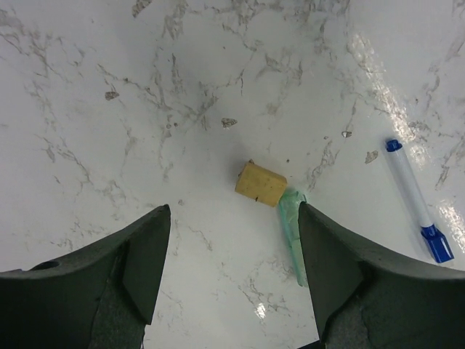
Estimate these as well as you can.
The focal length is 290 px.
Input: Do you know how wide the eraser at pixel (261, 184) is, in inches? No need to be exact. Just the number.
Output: 1
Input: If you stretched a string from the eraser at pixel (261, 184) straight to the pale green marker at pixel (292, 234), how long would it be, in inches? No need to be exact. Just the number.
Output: 2
